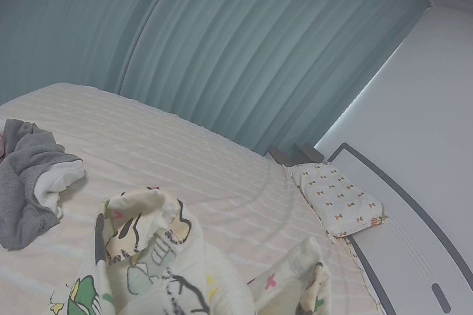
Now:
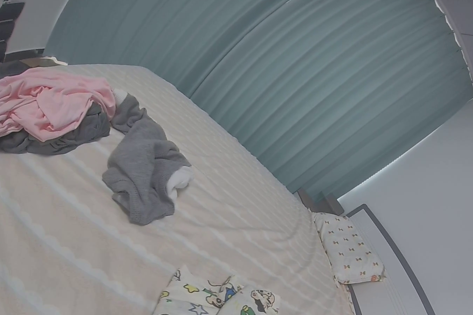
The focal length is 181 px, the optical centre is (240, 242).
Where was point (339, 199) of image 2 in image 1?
[316, 146]
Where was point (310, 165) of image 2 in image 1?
[272, 118]
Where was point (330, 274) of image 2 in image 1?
[321, 230]
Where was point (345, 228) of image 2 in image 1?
[329, 174]
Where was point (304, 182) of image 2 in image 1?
[272, 139]
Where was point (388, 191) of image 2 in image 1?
[366, 122]
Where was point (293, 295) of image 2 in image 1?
[259, 273]
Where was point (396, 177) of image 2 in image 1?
[371, 105]
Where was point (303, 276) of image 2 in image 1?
[275, 244]
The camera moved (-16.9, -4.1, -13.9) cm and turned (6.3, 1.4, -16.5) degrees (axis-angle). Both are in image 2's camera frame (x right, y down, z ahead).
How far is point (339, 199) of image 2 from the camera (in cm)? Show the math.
Same point in image 1: (316, 146)
Lens distortion: too large to triangulate
Depth ~ 175.0 cm
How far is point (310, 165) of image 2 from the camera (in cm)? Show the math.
Same point in image 1: (272, 118)
Lens distortion: too large to triangulate
Depth ~ 154.4 cm
